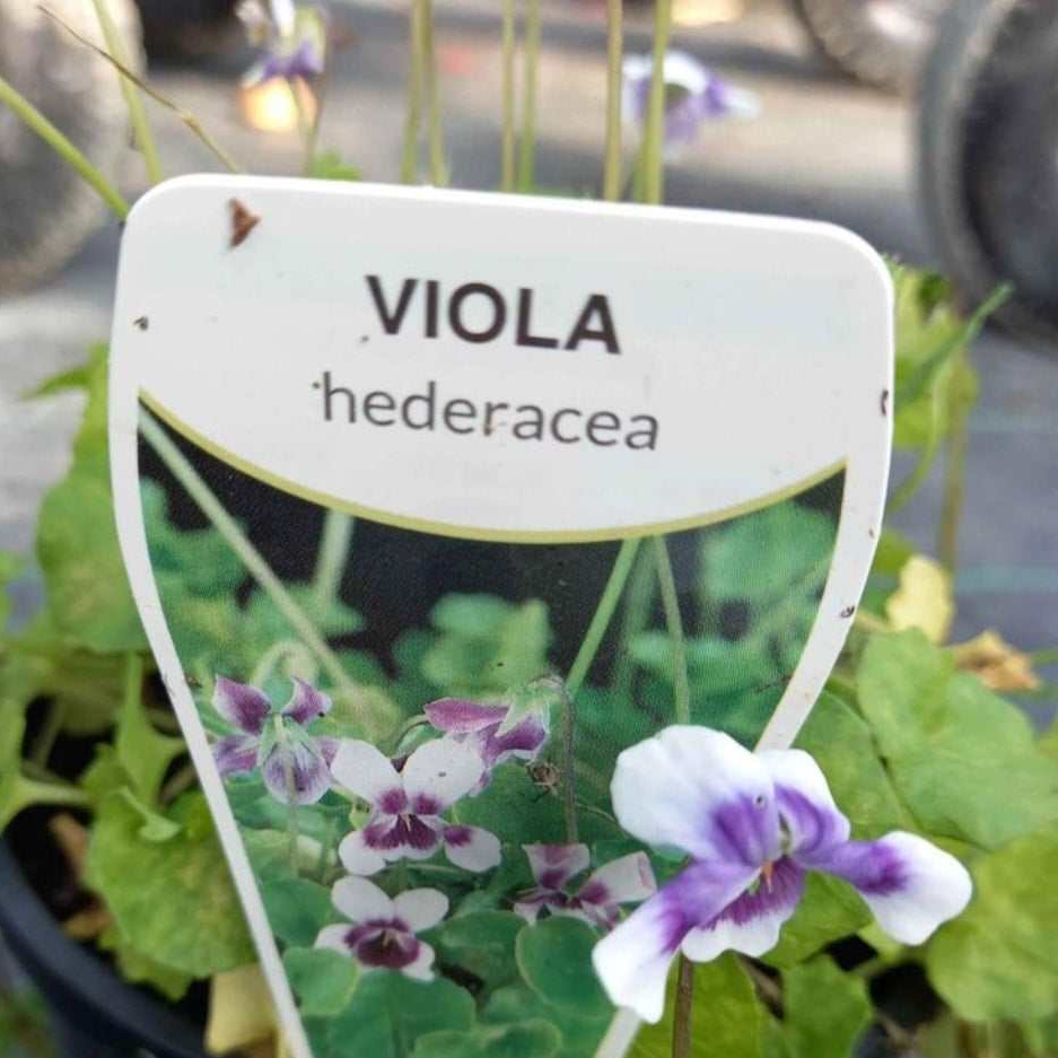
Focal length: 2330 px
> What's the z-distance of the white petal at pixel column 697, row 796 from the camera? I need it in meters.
Roughly 0.151 meters.
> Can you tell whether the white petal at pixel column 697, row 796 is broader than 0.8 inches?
No.
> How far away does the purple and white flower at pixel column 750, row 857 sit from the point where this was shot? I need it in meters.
It's roughly 0.151 meters from the lens.
